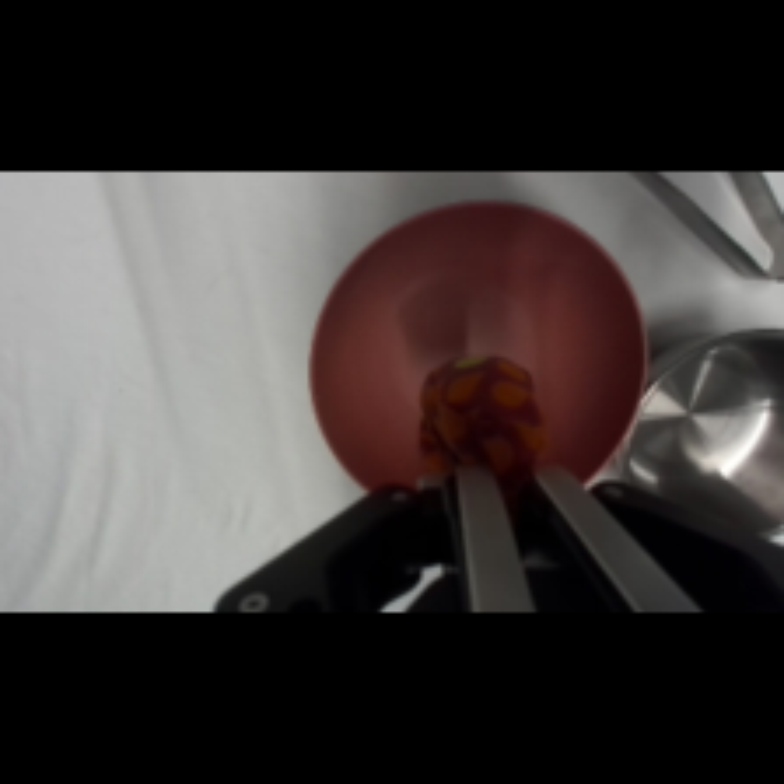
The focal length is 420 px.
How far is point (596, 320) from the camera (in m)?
0.239
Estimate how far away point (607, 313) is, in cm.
23.1
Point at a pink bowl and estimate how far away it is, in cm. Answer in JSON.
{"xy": [519, 285], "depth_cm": 25.7}
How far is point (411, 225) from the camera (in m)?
0.204
